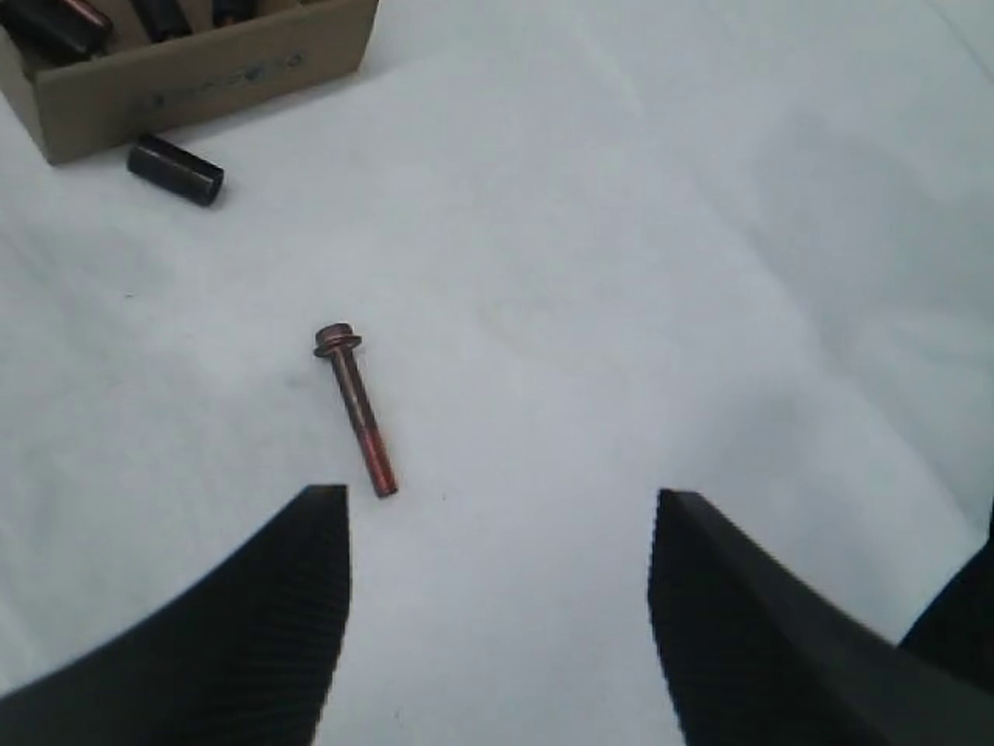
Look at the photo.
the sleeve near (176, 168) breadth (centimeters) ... 1.7
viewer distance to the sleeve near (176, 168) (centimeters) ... 31.5
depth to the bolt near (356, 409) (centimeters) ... 31.1
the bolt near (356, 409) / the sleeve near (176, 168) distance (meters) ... 0.123
